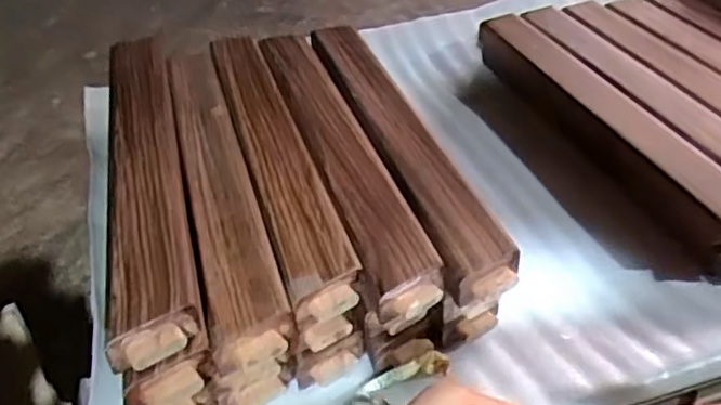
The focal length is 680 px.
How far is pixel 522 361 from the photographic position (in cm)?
69.6

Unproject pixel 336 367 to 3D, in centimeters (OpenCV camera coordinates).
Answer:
(-2.6, 17.7, 72.6)

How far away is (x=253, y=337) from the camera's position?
2.072ft

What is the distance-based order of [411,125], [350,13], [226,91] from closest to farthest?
[411,125] → [226,91] → [350,13]

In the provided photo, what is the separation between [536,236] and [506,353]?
0.625 ft

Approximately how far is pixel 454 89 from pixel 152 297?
76.9cm

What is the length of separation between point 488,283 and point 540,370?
0.337 ft

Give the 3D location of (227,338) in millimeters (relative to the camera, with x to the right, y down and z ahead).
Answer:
(-122, 125, 624)

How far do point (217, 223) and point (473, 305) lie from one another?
0.987ft

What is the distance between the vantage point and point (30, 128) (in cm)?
166.3

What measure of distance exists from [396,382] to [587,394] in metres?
0.188

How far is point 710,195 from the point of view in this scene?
1.013 meters

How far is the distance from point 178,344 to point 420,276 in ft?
0.795

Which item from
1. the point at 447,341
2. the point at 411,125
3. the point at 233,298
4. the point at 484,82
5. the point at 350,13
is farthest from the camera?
the point at 350,13

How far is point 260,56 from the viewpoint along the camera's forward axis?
1.151 m

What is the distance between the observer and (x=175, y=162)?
2.806 feet

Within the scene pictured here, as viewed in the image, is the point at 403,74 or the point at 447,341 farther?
the point at 403,74

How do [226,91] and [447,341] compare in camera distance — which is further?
[226,91]

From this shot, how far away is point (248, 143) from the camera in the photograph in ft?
3.026

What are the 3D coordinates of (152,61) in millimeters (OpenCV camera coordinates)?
(-331, -225, 1074)

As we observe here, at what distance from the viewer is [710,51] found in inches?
44.93

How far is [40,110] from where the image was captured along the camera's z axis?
66.74 inches

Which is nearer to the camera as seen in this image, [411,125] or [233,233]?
[233,233]
